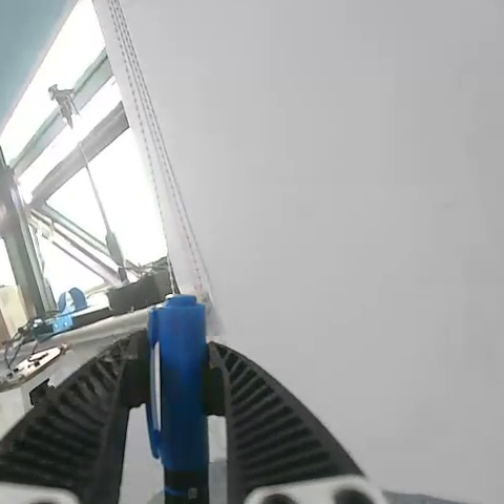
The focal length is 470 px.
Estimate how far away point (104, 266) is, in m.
1.087
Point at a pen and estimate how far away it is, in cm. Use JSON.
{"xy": [177, 399], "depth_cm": 12.2}
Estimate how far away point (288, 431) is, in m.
0.091
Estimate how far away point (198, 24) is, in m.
0.574
